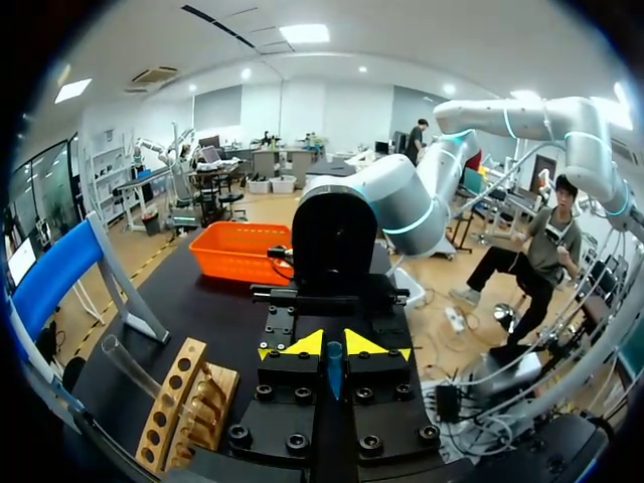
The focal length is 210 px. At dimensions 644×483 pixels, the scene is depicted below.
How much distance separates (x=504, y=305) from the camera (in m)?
1.454

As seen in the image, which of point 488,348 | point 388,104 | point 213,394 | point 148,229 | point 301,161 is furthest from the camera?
point 388,104

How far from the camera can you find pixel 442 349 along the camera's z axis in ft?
3.770

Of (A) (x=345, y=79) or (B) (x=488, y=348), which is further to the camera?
(A) (x=345, y=79)

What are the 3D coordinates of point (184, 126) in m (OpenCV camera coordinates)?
(-4.009, -3.417, 4.020)

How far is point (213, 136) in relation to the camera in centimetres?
441.0

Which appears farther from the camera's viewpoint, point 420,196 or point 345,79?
point 345,79

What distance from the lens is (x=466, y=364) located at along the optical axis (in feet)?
3.370

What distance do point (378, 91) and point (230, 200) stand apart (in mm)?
4216

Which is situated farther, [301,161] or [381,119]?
[381,119]

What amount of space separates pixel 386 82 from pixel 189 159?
4348 mm

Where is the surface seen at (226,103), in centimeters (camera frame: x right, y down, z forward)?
(-269.0, -380.6, 399.3)

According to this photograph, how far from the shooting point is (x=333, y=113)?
13.703ft

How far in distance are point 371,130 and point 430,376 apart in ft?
16.281

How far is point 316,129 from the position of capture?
14.311 ft

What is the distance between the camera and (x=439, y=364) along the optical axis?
1053mm

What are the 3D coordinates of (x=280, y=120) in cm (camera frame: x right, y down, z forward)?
(-122.6, -311.1, 426.1)

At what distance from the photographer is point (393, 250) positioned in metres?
2.122

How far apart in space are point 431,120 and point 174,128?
5371mm

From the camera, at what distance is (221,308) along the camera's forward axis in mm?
403

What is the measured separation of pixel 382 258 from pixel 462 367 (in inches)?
41.44

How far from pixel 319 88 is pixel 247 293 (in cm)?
511.9

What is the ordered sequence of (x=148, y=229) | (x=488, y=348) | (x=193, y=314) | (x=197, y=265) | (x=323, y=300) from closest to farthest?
(x=323, y=300) < (x=193, y=314) < (x=197, y=265) < (x=488, y=348) < (x=148, y=229)
